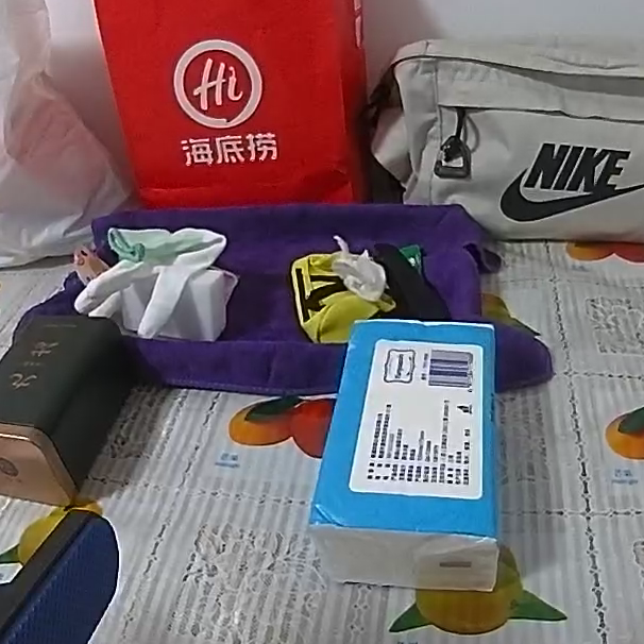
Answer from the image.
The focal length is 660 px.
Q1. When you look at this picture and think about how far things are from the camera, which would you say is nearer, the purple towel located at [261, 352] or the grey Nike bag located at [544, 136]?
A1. purple towel

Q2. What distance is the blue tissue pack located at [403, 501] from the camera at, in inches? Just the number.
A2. 12.0

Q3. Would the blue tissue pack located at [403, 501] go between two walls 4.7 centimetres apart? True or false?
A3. False

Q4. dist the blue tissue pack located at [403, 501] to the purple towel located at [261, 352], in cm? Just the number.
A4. 17.5

